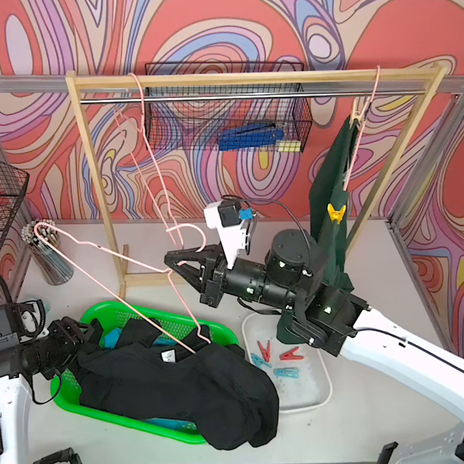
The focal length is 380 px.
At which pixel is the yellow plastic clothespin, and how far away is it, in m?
(336, 215), 0.645 m
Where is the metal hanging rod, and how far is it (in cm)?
(211, 97), 63.2 cm
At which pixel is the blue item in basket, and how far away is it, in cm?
(241, 137), 83.6 cm
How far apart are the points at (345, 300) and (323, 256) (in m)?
0.085
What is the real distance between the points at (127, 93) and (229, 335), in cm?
64.6
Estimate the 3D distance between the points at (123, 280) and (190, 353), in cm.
39.6
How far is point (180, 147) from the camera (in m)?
1.081
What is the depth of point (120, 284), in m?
1.043
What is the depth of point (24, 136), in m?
1.029
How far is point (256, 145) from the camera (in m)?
0.848
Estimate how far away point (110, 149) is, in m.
1.076
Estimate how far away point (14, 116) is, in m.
0.986
